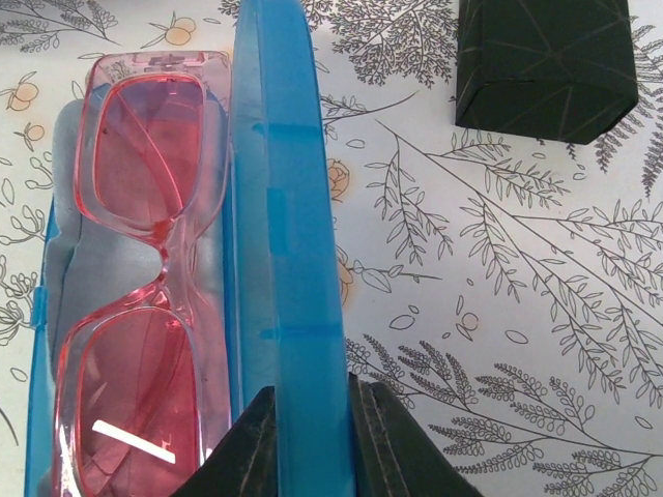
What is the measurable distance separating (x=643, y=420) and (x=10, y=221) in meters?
0.232

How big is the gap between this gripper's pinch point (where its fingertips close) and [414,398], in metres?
0.060

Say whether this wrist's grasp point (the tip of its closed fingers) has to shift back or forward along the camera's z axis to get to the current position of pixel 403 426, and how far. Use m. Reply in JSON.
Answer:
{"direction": "back", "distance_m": 0.023}

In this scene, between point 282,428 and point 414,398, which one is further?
point 414,398

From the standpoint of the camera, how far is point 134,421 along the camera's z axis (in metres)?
0.106

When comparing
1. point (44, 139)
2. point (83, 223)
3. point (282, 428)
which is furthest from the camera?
point (44, 139)

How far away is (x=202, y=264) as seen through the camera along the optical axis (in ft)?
0.395

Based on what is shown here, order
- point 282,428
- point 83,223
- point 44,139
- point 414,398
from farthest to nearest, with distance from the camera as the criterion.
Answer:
point 44,139 > point 414,398 > point 83,223 > point 282,428

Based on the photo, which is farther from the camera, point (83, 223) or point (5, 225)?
point (5, 225)

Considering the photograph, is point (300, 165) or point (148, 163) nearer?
point (300, 165)

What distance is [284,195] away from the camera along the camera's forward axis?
0.293 ft

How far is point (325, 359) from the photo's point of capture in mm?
82

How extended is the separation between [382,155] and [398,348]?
0.073 metres

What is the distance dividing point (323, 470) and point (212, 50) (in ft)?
0.556

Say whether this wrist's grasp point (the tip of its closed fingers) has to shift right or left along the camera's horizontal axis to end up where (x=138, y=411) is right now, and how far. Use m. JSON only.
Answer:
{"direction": "left", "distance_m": 0.047}

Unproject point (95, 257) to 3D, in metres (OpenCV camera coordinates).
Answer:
(-0.065, 0.002, 0.120)

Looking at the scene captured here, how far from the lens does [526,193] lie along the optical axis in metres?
0.170

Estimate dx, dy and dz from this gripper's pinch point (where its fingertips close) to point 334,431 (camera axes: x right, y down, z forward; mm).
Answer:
(1, -2, -16)

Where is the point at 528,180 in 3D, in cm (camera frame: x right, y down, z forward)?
(7.5, -2.6, 17.1)

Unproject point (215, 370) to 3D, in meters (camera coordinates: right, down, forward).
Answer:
(-0.030, 0.031, 0.113)

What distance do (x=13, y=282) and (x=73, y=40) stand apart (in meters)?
0.106

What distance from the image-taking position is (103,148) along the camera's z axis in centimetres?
12.7

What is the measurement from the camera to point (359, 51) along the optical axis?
0.188 metres

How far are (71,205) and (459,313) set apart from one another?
12.7cm

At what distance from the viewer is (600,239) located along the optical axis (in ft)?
0.541

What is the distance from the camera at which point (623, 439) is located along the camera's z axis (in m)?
0.144

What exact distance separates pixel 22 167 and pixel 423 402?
0.172m
